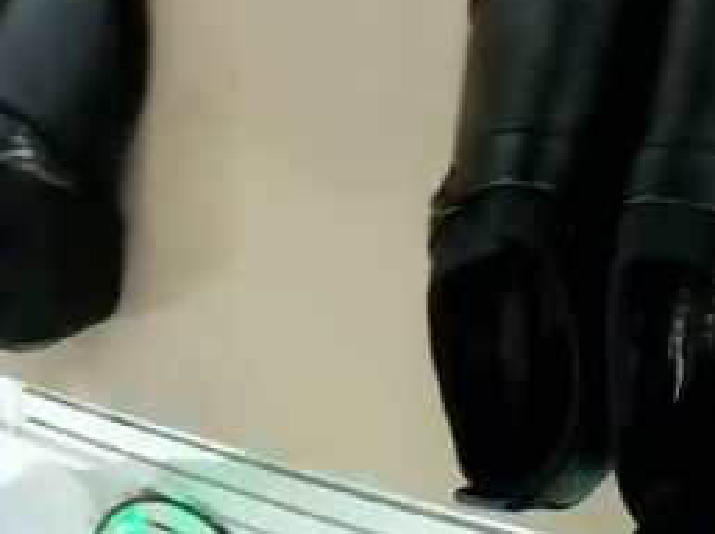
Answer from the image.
* **depth at point <491, 502>:** 0.341 m
* **distance camera to point <260, 223>:** 0.522 m
* **sensor-to-point <310, 368> distance:** 0.517 m
* **point <388, 515> vs point <710, 132> farther:** point <388, 515>
